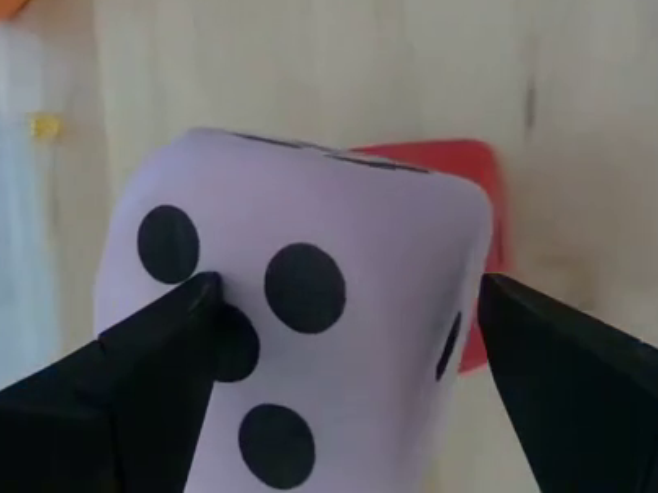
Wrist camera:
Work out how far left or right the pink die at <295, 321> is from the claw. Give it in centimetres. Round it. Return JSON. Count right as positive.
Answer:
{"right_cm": -1}
